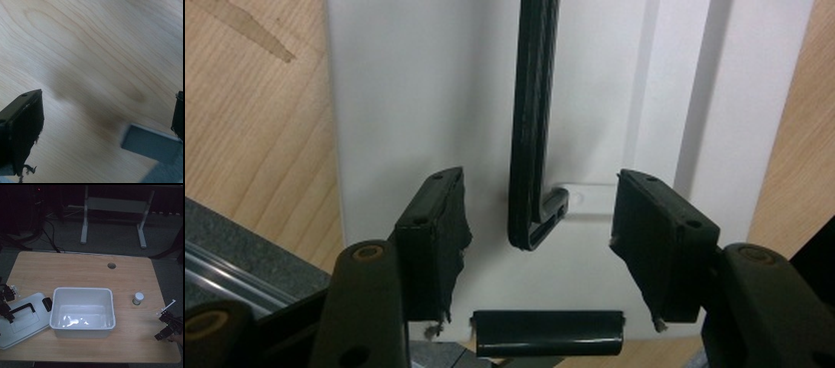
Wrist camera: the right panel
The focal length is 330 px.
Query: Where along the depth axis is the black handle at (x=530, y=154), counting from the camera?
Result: 9.2 centimetres
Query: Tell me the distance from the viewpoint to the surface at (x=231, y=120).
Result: 14.5 centimetres
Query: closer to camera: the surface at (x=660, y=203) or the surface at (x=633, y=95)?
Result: The surface at (x=660, y=203)
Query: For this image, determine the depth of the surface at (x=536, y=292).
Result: 15.0 centimetres
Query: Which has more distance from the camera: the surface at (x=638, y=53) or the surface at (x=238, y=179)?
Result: The surface at (x=238, y=179)
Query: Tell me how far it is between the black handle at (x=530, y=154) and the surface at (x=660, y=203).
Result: 3.5 centimetres
